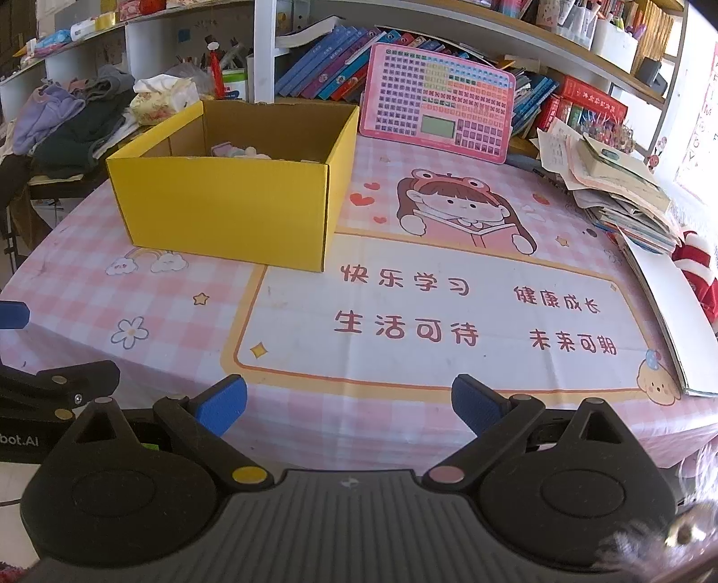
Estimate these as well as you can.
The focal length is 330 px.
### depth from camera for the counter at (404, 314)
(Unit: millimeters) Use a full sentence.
Measured from the camera, the counter at (404, 314) is 313 mm away.

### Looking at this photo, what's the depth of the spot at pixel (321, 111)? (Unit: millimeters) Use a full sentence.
The image puts the spot at pixel (321, 111) at a depth of 405 mm.

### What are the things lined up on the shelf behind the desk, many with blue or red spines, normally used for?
They are books, which are normally used for reading and studying.

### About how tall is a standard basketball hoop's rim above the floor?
A standard basketball rim is about 3.05 metres, or 10 feet, above the floor.

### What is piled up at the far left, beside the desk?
It is a pile of clothes or fabric, including purple and dark pieces.

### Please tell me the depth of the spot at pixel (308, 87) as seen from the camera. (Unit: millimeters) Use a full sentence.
In camera coordinates, the spot at pixel (308, 87) has a depth of 662 mm.

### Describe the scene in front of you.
My black gripper with blue-tipped jaws is facing a desk covered with a pink and white cloth that has cartoon pictures and red Chinese writing on it. An open yellow box and a pink board covered in small squares sit on the desk, with a stack of papers on the right. Behind them are shelves of books and stationery, and there is a pile of clothes on the left.

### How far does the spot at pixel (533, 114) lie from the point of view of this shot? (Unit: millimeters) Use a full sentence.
Looking through the camera, the spot at pixel (533, 114) is about 617 mm away.

